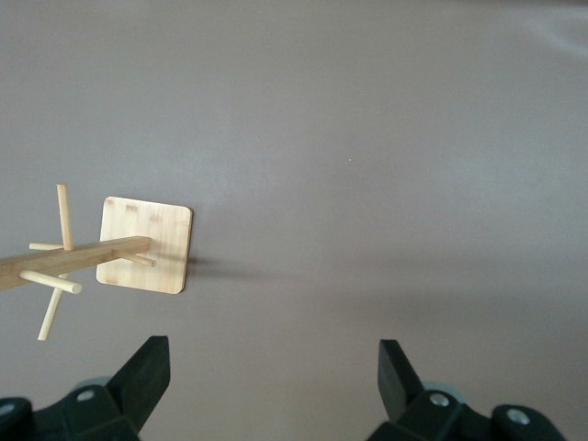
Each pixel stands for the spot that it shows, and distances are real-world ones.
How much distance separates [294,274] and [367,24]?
0.467 metres

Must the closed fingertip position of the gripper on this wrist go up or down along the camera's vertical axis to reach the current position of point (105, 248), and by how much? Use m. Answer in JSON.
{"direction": "up", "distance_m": 0.029}

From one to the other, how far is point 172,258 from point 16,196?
316mm

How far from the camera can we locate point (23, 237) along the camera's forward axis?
2.162ft

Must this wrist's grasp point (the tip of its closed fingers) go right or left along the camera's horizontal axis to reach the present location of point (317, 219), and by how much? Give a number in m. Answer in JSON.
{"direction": "right", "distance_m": 0.047}

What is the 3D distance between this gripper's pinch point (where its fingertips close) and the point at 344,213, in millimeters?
497

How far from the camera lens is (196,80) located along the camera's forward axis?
2.104ft

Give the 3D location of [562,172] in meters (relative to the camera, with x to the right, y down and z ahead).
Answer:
(0.478, -0.094, 0.635)

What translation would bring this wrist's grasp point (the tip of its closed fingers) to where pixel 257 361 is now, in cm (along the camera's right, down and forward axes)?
(-6.2, 19.2, 49.4)

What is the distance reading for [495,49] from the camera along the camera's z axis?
0.629 meters

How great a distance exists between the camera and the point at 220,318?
2.155 ft

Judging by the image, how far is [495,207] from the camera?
2.098 feet

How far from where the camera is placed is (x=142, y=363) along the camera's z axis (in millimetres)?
126

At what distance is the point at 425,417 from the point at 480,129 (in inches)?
25.69

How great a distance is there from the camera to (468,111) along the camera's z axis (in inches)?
24.95

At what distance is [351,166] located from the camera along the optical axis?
0.641m

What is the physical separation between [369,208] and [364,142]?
0.386ft

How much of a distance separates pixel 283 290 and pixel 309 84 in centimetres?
37.6

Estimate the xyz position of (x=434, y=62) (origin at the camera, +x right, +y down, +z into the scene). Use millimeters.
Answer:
(245, -289, 632)

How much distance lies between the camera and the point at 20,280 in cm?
34.4

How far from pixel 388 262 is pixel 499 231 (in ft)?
0.685

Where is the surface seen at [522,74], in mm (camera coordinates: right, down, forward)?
(402, -267, 630)
